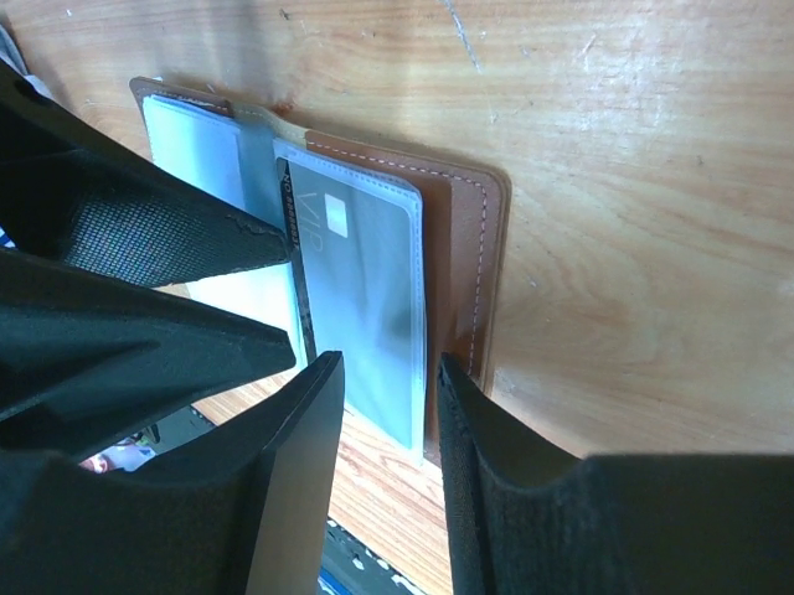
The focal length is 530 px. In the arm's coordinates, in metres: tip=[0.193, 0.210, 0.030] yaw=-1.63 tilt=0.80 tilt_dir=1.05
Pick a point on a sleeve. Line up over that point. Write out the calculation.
Sleeve: at (382, 286)
Where the gripper would land: (402, 353)
Offset right in the picture ≈ -0.007 m
Offset up in the picture ≈ 0.020 m
Picture right, in the arm's axes = (cos(yaw), sin(yaw)) = (cos(-1.63), sin(-1.63)) = (-0.059, -0.998)
Picture up, in the arm's axes = (-sin(yaw), cos(yaw)) = (0.998, -0.059)
Move = offset right × picture right + offset up × picture up = -0.007 × (-0.059, -0.998) + 0.020 × (0.998, -0.059) = (0.020, 0.006) m
New position = tip + move = (0.193, 0.210) + (0.020, 0.006) = (0.213, 0.216) m
Length of the move = √(0.020² + 0.006²) = 0.021 m
Lined up to begin with (within 0.02 m)? 0.021 ≥ 0.02, so no
